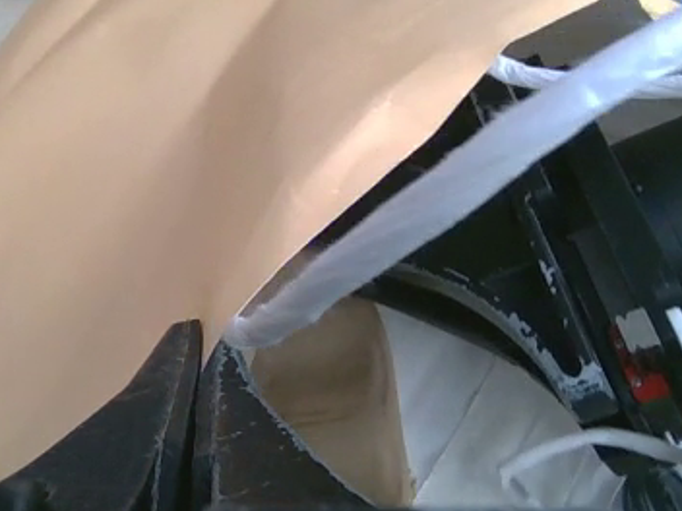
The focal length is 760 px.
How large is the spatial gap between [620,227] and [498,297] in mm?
33

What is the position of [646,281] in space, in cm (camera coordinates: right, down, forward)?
(6.9, 0.6, 18.3)

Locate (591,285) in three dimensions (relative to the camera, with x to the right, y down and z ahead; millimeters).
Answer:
(61, 7, 195)

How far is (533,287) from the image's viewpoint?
0.654 ft

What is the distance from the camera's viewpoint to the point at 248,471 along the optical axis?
0.08 meters

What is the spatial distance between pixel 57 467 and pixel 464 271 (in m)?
0.15

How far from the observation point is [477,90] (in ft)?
0.71

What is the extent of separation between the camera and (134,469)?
7.7cm

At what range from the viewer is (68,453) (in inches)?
3.18

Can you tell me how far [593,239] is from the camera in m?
0.20

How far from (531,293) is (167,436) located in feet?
0.43

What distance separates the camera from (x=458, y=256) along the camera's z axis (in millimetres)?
213

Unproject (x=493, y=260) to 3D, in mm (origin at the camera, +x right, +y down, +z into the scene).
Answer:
(40, 1, 208)

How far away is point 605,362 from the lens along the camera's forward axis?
18.9 centimetres

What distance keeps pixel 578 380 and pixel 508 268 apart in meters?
0.04

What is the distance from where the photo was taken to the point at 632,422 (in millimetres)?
197
